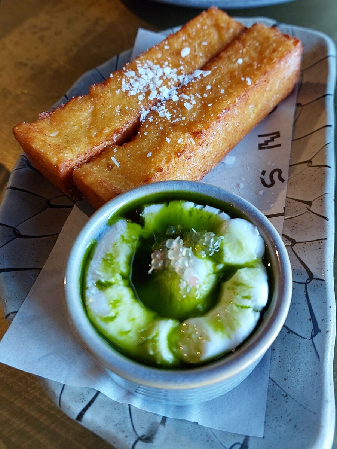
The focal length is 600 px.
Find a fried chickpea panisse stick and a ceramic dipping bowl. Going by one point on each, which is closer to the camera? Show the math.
Fried chickpea panisse stick: pixel (121, 99), depth ≈ 27.2 cm
Ceramic dipping bowl: pixel (194, 375), depth ≈ 18.0 cm
Comparison: 18.0 < 27.2
Closer: ceramic dipping bowl
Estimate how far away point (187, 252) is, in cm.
20.0
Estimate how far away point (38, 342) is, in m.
0.222
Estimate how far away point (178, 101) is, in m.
0.271
